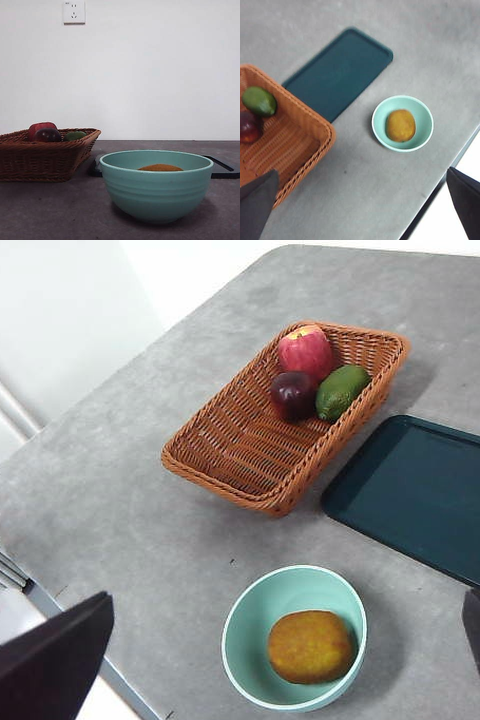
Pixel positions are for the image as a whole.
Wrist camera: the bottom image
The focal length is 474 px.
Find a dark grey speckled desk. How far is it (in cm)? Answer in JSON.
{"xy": [154, 505], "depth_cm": 60.5}
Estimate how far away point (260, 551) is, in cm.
51.2
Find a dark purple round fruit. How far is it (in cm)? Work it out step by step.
Position in the image: (292, 395)
Edge pixels: (293, 371), (293, 421)
Apparent size = 421 - 371 = 50 px
Real size: about 6.1 cm
Distance from the camera = focal length * real size / apparent size = 474 * 6.1 / 50 = 57.8 cm
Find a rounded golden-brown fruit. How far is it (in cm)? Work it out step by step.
Position in the image: (310, 645)
Edge pixels: (311, 611), (311, 683)
Apparent size = 683 - 611 = 72 px
Real size: about 5.7 cm
Distance from the camera = focal length * real size / apparent size = 474 * 5.7 / 72 = 37.5 cm
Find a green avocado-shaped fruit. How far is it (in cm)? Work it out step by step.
Position in the image: (342, 391)
Edge pixels: (317, 415), (360, 366)
Apparent size = sqrt((360 - 317)^2 + (415 - 366)^2) = 65 px
Real size: about 7.7 cm
Distance from the camera = focal length * real size / apparent size = 474 * 7.7 / 65 = 56.2 cm
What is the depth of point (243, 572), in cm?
50.1
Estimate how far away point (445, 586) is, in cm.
42.8
